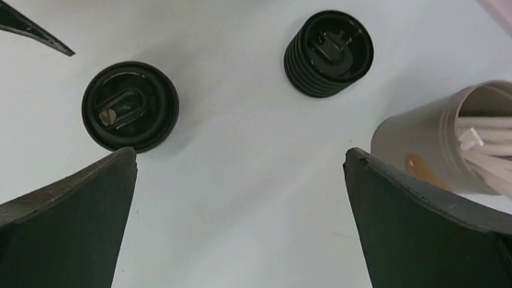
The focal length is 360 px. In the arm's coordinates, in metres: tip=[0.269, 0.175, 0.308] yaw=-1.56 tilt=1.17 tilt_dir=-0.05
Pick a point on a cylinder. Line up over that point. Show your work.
Cylinder: at (460, 144)
Spot straight below the gripper: (208, 195)
Error right in the picture ~ 0.211 m
Error up in the picture ~ 0.035 m
Picture right, in the arm's axes = (cos(yaw), sin(yaw)) = (cos(-1.56), sin(-1.56)) = (0.011, -1.000)
Picture up, in the arm's axes = (-sin(yaw), cos(yaw)) = (1.000, 0.011)
Move = error right * picture right + error up * picture up = 0.211 * (0.011, -1.000) + 0.035 * (1.000, 0.011) = (0.037, -0.211) m
New position = tip + move = (0.269, 0.175) + (0.037, -0.211) = (0.306, -0.036) m
Length of the move = sqrt(0.037**2 + (-0.211)**2) = 0.214 m
Lined up already (within 0.02 m)? 0.214 >= 0.02, so no
